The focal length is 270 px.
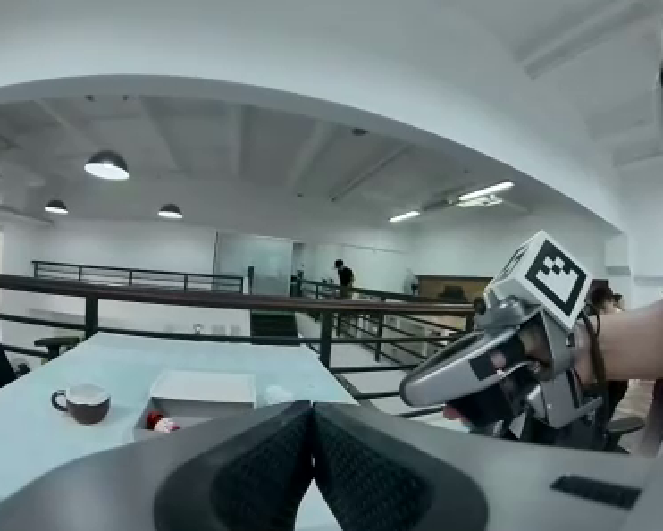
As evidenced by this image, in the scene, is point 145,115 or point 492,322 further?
point 145,115

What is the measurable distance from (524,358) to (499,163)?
7.736 ft

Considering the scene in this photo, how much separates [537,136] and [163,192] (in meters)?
7.018

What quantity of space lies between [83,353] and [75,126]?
5.145m

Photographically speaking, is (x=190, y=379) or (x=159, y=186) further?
(x=159, y=186)

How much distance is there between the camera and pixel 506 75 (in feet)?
6.930

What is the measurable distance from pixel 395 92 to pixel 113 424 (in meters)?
2.156

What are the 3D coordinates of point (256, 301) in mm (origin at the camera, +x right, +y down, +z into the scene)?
(-389, 187, 1358)

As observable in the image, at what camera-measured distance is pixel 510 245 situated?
4.916 m

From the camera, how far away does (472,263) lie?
214.43 inches

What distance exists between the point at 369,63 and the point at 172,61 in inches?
48.78

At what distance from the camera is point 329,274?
6.125 m

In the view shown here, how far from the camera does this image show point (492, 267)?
5.117 m

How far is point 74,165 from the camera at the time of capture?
4282 mm

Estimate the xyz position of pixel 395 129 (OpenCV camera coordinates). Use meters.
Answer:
(0.450, -0.934, 1.735)

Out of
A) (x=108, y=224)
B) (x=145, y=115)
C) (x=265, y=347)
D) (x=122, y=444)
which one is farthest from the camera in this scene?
(x=108, y=224)

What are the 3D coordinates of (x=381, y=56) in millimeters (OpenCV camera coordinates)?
(372, -1475, 1629)

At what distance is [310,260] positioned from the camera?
6060 mm

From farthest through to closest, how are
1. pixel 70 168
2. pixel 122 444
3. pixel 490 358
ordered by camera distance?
pixel 70 168 > pixel 122 444 > pixel 490 358

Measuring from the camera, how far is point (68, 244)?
5054 millimetres

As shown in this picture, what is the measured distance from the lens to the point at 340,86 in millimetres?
1501

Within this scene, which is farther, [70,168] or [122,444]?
[70,168]

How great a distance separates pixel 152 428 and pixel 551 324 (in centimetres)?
67.7
